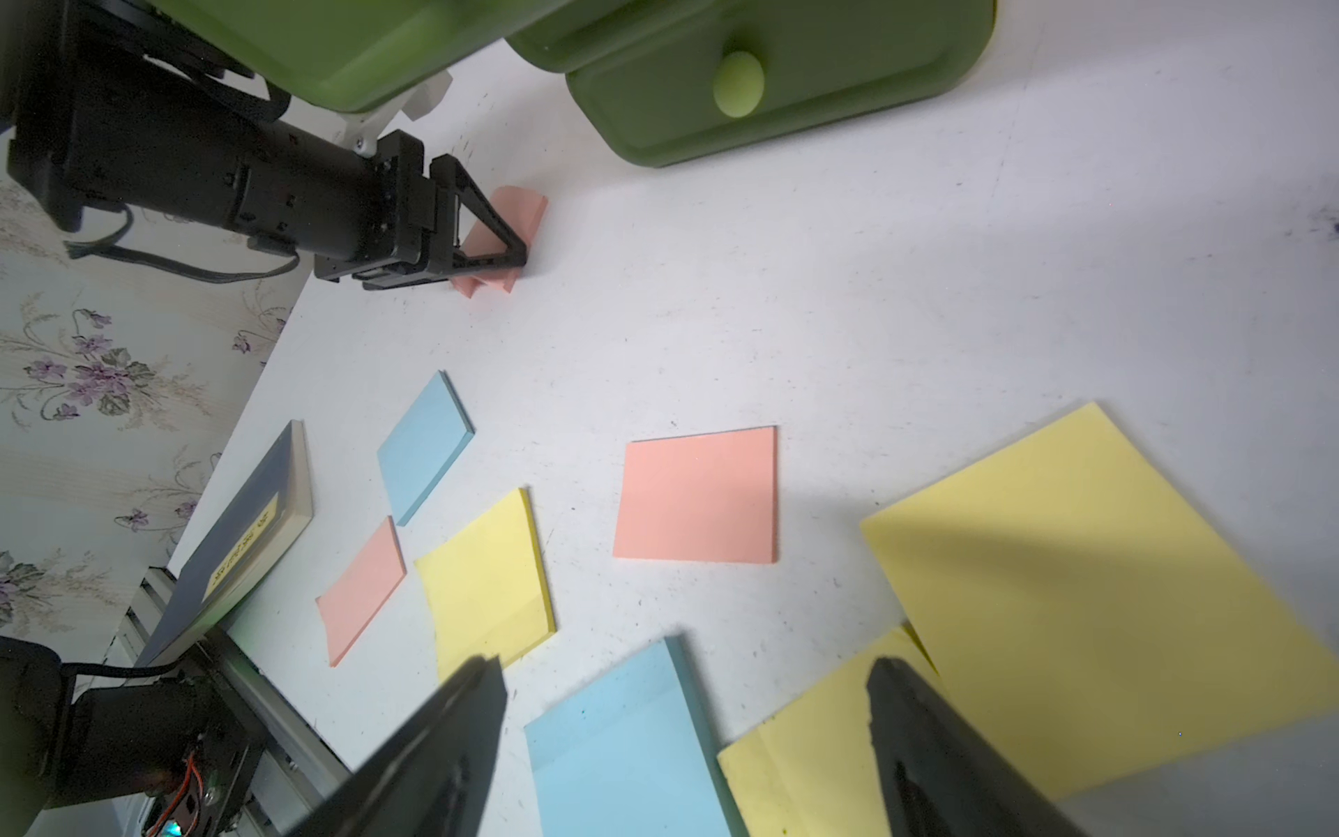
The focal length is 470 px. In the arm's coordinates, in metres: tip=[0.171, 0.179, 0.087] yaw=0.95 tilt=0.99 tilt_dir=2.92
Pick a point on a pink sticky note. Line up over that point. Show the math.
Pink sticky note: at (699, 483)
Spot straight below the gripper: (801, 667)
Error right in the picture ≈ -0.038 m
Error up in the picture ≈ 0.066 m
Picture right, in the arm's axes = (cos(yaw), sin(yaw)) = (cos(0.95), sin(0.95)) = (0.582, 0.813)
Picture up, in the arm's axes = (-sin(yaw), cos(yaw)) = (-0.813, 0.582)
Move = error right · picture right + error up · picture up = -0.038 · (0.582, 0.813) + 0.066 · (-0.813, 0.582) = (-0.076, 0.008) m
Goal = tip + move = (0.171, 0.179) + (-0.076, 0.008) = (0.095, 0.187) m
Distance to move = √((-0.076)² + 0.008²) = 0.076 m
Lined up already (within 0.02 m)? 0.076 ≥ 0.02, so no
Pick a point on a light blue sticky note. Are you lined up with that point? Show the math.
Light blue sticky note: at (625, 768)
Spot straight below the gripper: (801, 667)
Error right in the picture ≈ -0.067 m
Error up in the picture ≈ -0.033 m
Picture right, in the arm's axes = (cos(yaw), sin(yaw)) = (cos(0.95), sin(0.95)) = (0.582, 0.813)
Picture up, in the arm's axes = (-sin(yaw), cos(yaw)) = (-0.813, 0.582)
Move = error right · picture right + error up · picture up = -0.067 · (0.582, 0.813) + (-0.033) · (-0.813, 0.582) = (-0.012, -0.074) m
Goal = tip + move = (0.171, 0.179) + (-0.012, -0.074) = (0.159, 0.105) m
Distance to move = √((-0.012)² + (-0.074)²) = 0.075 m
Lined up (within 0.02 m)? 0.075 ≥ 0.02, so no
